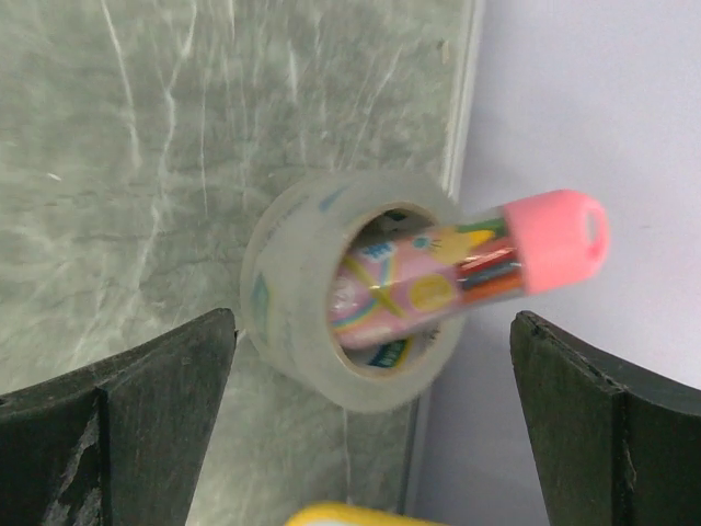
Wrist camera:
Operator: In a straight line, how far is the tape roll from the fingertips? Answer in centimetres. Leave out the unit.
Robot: 6.4
